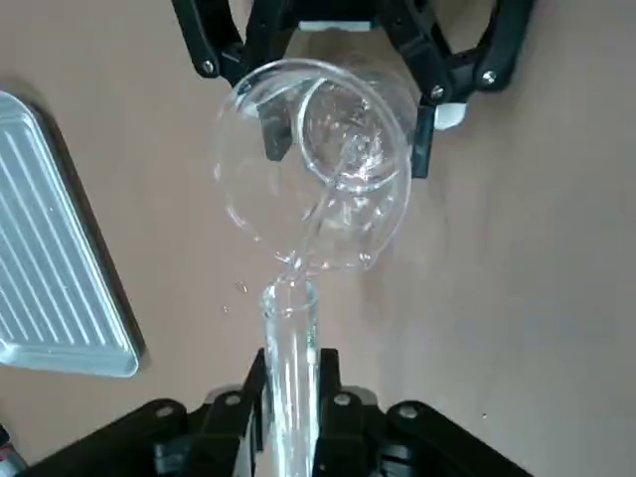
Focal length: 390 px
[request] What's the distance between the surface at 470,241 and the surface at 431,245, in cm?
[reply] 2.3 centimeters.
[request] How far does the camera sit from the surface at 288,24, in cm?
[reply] 14.5 centimeters.
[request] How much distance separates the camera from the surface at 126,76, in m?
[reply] 0.245 meters.
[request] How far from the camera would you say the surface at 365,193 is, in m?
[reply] 0.172 meters.
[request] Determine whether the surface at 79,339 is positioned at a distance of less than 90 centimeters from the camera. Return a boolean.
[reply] True
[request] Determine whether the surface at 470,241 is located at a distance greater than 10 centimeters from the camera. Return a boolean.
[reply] True
